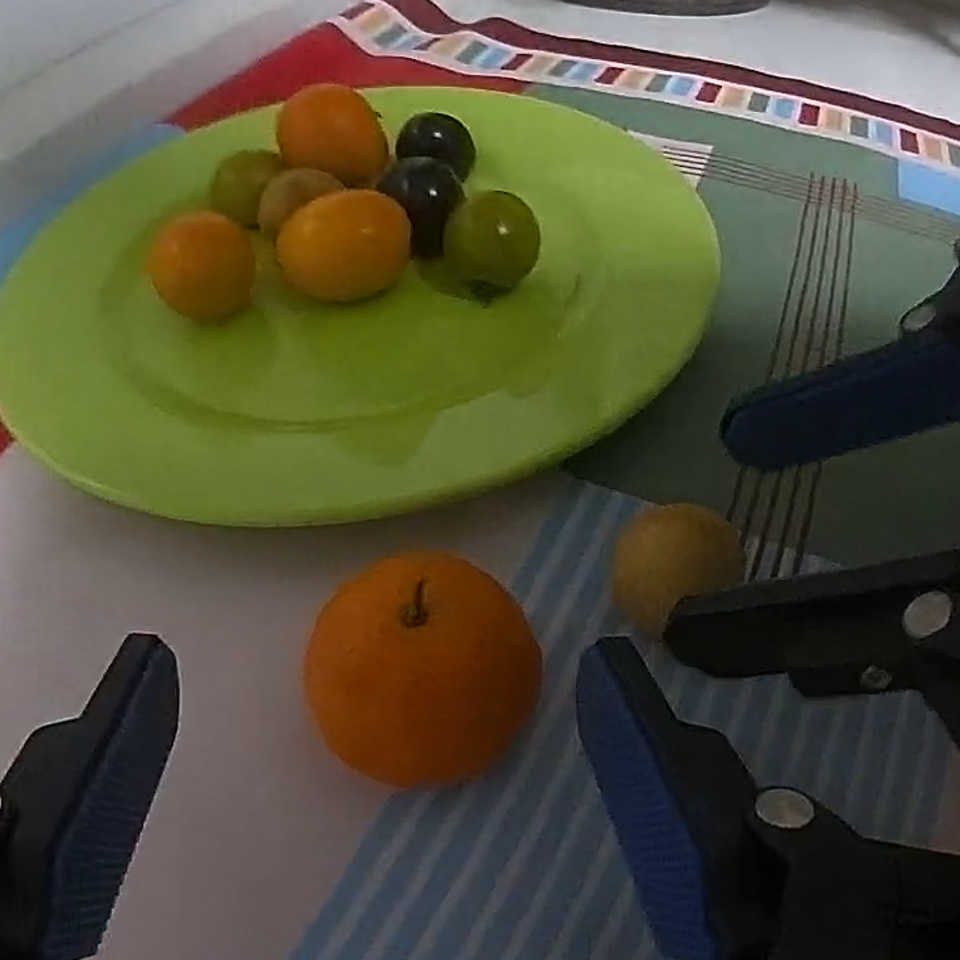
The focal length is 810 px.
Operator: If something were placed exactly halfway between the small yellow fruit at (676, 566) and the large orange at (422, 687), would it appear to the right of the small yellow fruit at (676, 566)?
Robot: no
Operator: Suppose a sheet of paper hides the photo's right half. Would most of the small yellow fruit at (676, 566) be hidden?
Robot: yes
